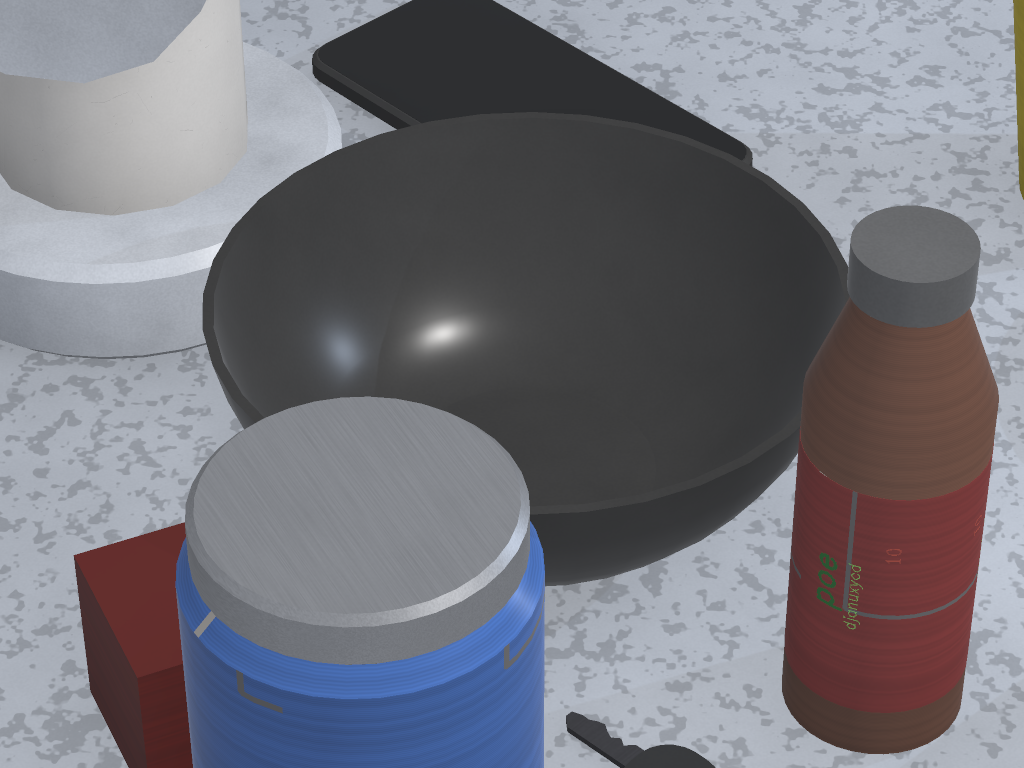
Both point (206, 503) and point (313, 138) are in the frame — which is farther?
point (313, 138)

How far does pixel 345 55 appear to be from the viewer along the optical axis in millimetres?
1033

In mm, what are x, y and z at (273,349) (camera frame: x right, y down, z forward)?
(-66, -10, 872)

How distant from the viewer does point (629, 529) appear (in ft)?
2.573

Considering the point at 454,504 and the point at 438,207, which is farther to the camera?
the point at 438,207

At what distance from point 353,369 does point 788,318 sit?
0.125 m

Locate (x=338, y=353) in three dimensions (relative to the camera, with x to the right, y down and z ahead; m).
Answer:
(-0.049, -0.009, 0.893)

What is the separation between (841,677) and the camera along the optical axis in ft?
2.573

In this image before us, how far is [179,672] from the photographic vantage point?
2.483 feet

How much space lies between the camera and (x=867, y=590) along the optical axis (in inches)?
30.04

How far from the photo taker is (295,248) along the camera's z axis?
34.87 inches

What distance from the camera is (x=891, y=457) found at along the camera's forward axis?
735 millimetres

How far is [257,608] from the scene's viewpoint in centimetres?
66.3

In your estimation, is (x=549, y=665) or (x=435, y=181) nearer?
(x=549, y=665)

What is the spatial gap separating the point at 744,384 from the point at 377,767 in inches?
9.28

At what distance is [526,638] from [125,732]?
14.3 centimetres

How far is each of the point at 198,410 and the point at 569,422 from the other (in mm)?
108
